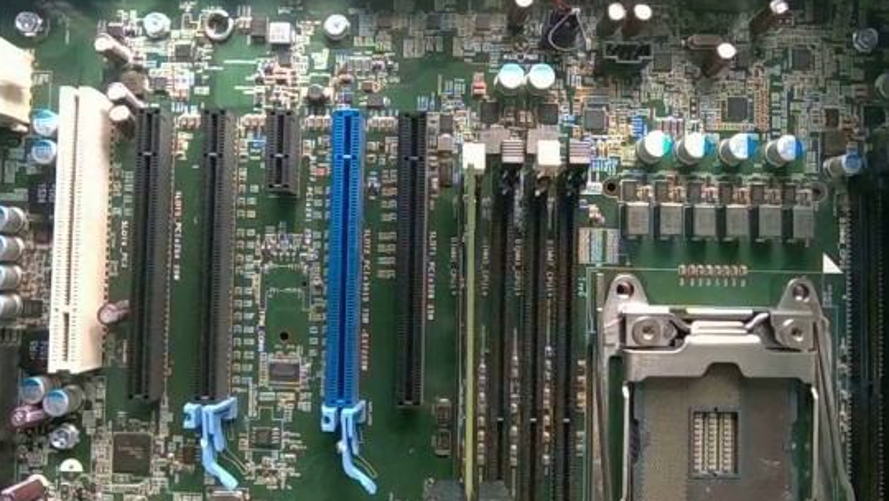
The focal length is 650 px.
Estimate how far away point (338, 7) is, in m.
0.212
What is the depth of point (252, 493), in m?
0.205
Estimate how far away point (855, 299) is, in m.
0.207
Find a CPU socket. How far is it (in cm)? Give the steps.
Location: (718, 422)
Endpoints: (594, 441), (831, 445)
Apparent size = √((831 - 594)² + (445 - 441)²) = 237 px
True size ≈ 7.5 cm
Distance = focal length × true size / apparent size = 650 × 7.5 / 237 = 20.6 cm
